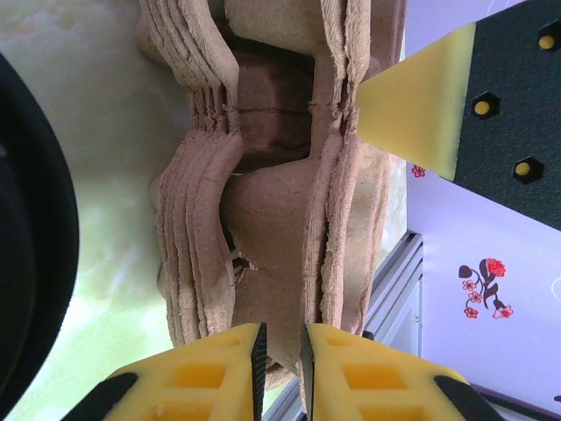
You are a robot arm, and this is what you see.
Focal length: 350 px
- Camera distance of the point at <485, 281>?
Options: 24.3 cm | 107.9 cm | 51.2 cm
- 51.2 cm
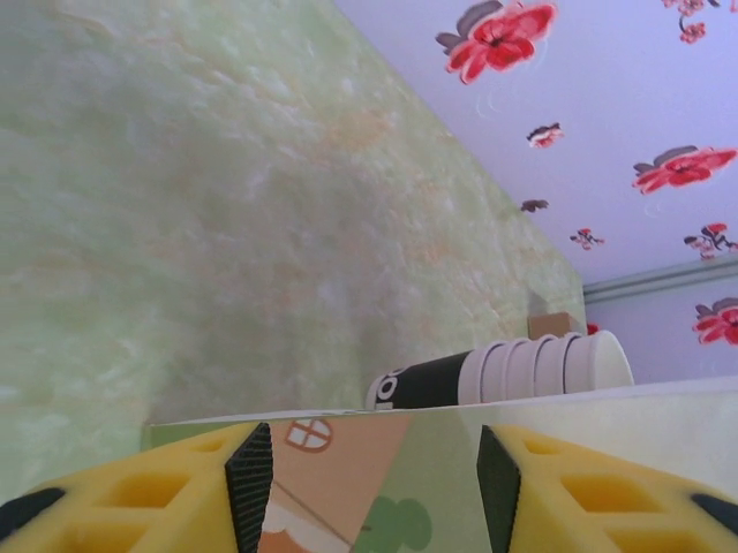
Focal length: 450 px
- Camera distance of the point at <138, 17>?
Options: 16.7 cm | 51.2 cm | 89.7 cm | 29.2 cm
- 29.2 cm
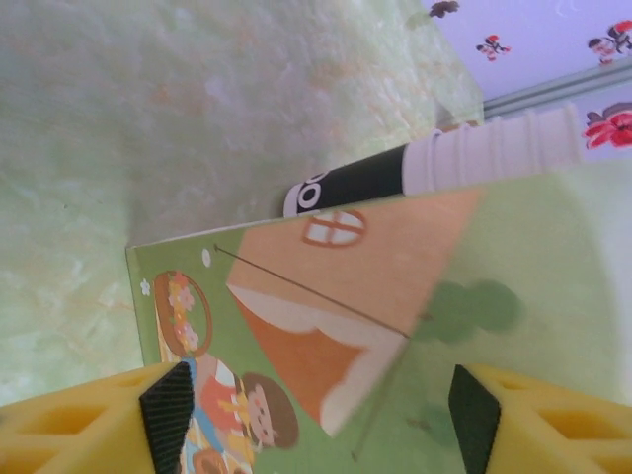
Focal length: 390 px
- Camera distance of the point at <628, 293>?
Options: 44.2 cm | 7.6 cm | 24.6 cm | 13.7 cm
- 7.6 cm
